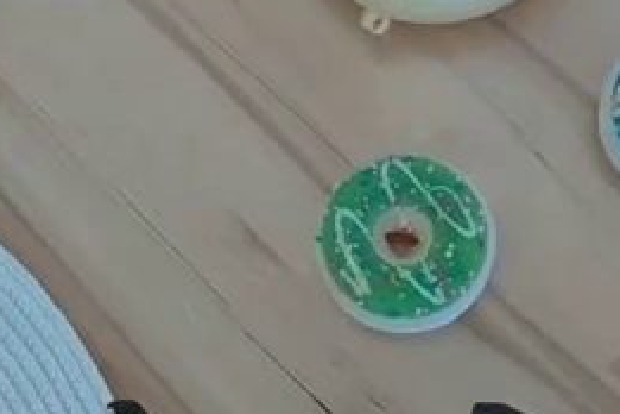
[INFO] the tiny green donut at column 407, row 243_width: 1.9 inches.
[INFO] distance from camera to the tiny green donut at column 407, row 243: 8.4 inches.
